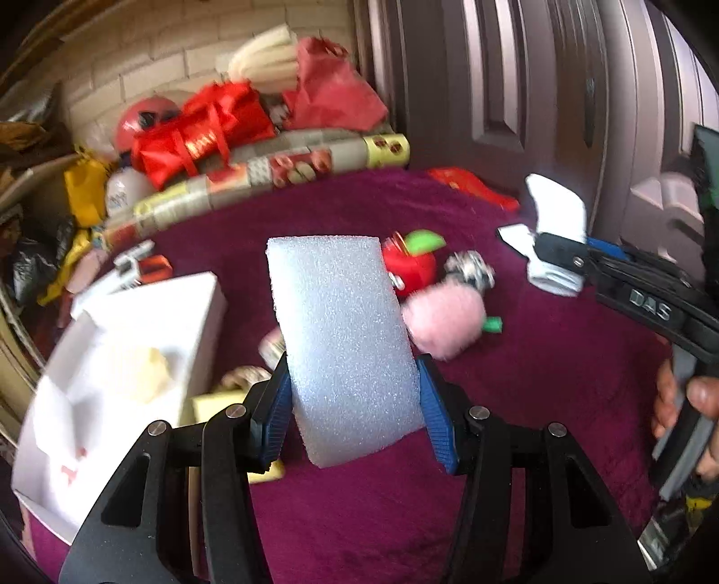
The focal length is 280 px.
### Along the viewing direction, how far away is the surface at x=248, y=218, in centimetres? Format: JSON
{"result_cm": 51.8}

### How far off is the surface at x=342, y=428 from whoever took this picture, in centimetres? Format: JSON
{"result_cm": 9.1}

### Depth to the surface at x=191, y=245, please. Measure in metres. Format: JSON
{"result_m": 0.453}

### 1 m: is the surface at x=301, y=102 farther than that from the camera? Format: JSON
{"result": false}

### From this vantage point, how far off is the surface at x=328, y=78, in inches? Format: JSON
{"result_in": 24.7}

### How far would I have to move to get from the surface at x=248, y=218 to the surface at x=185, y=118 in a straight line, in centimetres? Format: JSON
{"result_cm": 41.3}

